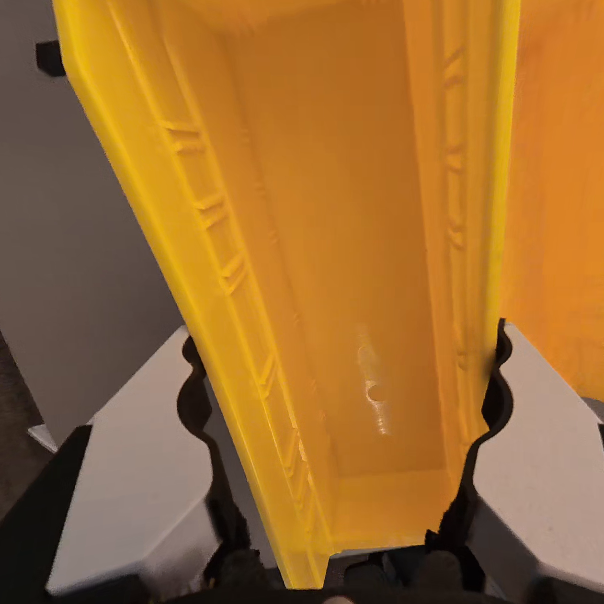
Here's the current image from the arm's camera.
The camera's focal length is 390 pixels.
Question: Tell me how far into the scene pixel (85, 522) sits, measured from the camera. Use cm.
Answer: 6.7 centimeters

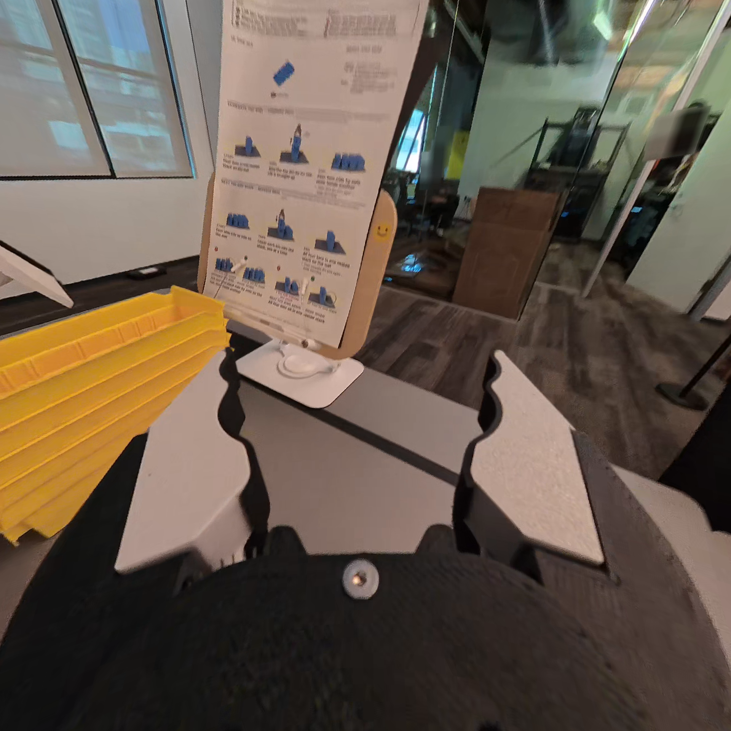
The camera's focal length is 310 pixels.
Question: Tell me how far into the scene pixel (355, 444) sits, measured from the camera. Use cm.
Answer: 47.6 centimeters

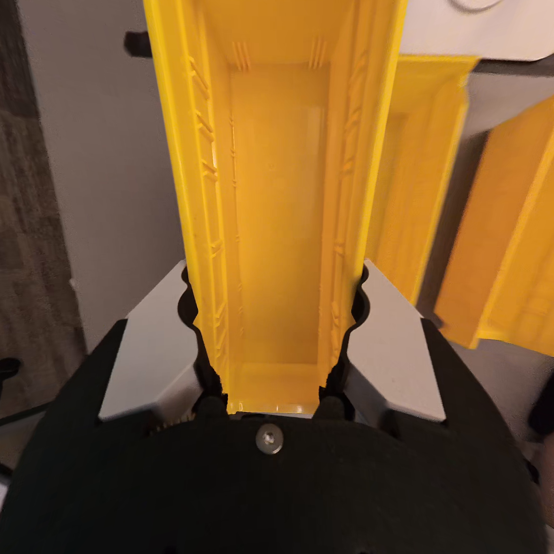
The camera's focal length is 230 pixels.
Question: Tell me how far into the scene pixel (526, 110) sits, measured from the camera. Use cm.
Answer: 25.2 centimeters

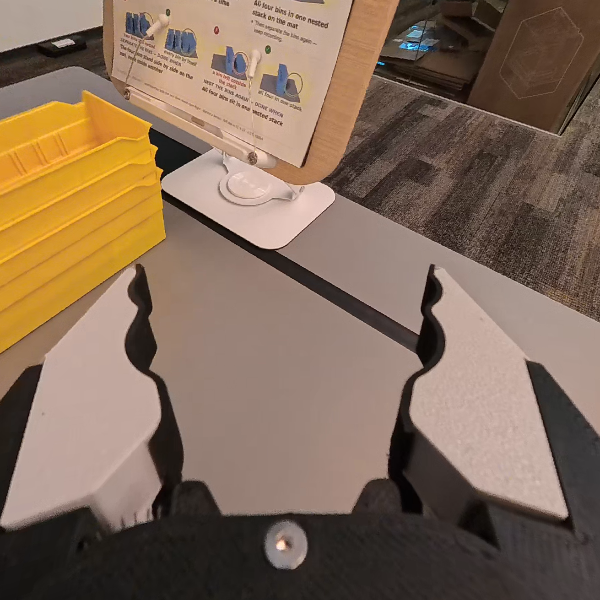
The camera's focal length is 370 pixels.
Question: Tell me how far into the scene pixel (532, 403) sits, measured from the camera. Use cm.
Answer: 7.7 centimeters

